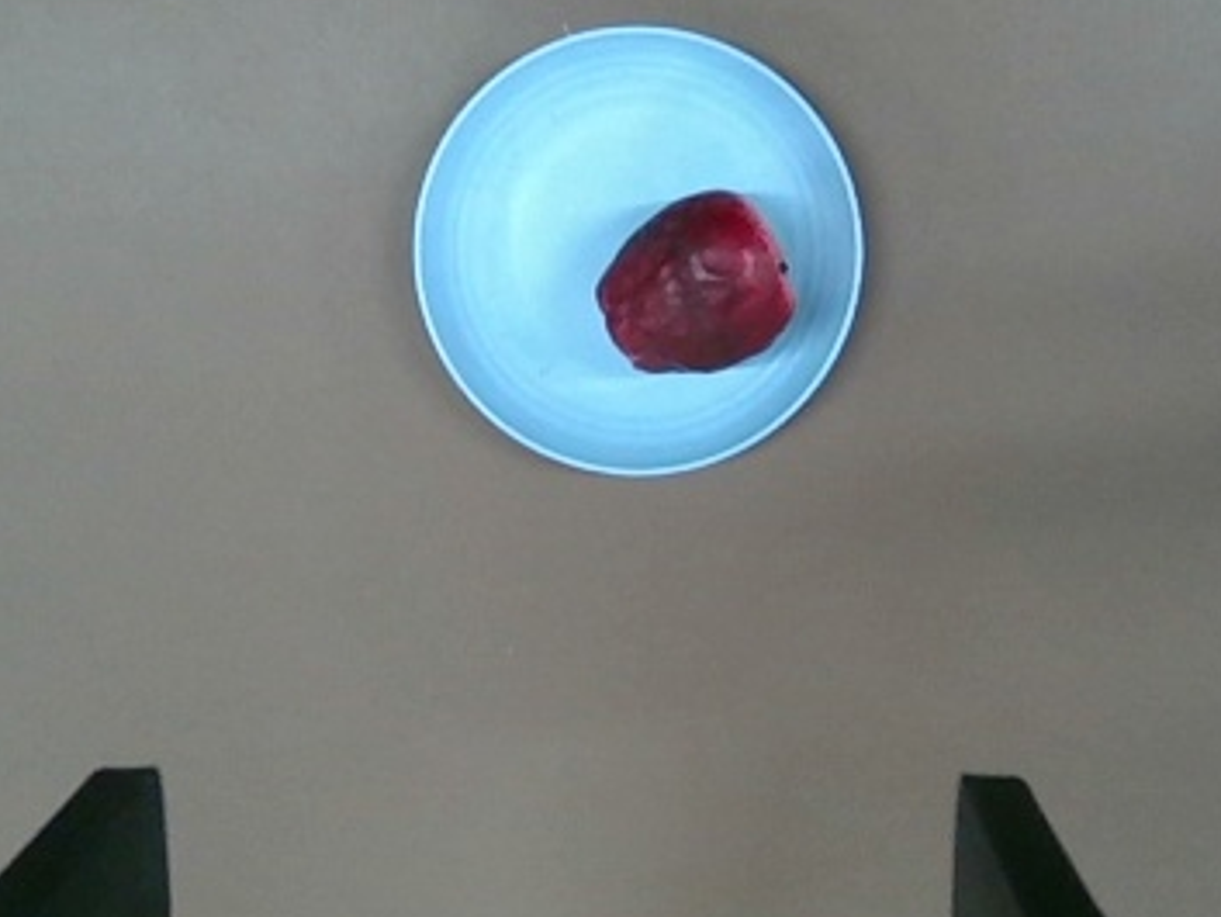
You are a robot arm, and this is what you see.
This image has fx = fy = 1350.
Q1. Which is smaller in the real world: the light blue round plate at (613, 122) or the dark red apple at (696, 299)? Return JSON.
A1. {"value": "dark red apple"}

Q2. On screen, must the light blue round plate at (613, 122) move down or up to reach the dark red apple? Return JSON.
A2. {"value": "down"}

